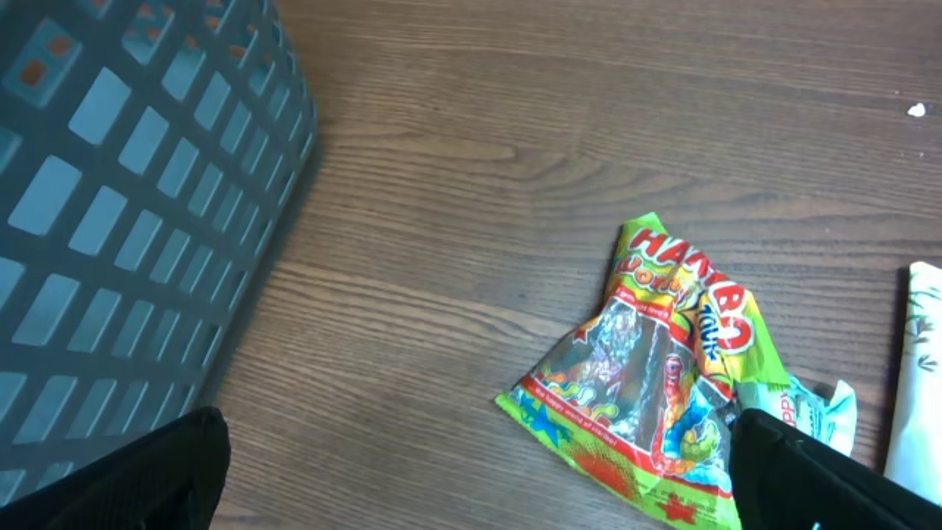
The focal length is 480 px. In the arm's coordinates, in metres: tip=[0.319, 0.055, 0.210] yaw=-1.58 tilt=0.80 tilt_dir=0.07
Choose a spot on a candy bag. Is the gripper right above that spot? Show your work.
Candy bag: pixel (623, 399)
Where the gripper would land: (498, 434)
Error right in the picture ≈ 0.071 m
Error up in the picture ≈ 0.020 m
Picture right, in the arm's axes = (cos(yaw), sin(yaw)) = (cos(-1.58), sin(-1.58)) = (-0.009, -1.000)
Picture up, in the arm's axes = (-sin(yaw), cos(yaw)) = (1.000, -0.009)
Move = error right × picture right + error up × picture up = 0.071 × (-0.009, -1.000) + 0.020 × (1.000, -0.009) = (0.019, -0.071) m
Goal = tip + move = (0.319, 0.055) + (0.019, -0.071) = (0.338, -0.016) m
Distance to move = √(0.019² + (-0.071)²) = 0.073 m
Lined up (within 0.02 m)? 0.073 ≥ 0.02, so no
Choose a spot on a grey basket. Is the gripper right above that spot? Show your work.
Grey basket: pixel (158, 115)
Where the gripper would land: (498, 434)
Error right in the picture ≈ -0.136 m
Error up in the picture ≈ 0.124 m
Picture right, in the arm's axes = (cos(yaw), sin(yaw)) = (cos(-1.58), sin(-1.58)) = (-0.009, -1.000)
Picture up, in the arm's axes = (-sin(yaw), cos(yaw)) = (1.000, -0.009)
Move = error right × picture right + error up × picture up = -0.136 × (-0.009, -1.000) + 0.124 × (1.000, -0.009) = (0.125, 0.135) m
Goal = tip + move = (0.319, 0.055) + (0.125, 0.135) = (0.444, 0.190) m
Distance to move = √(0.125² + 0.135²) = 0.184 m
Lined up (within 0.02 m)? 0.184 ≥ 0.02, so no
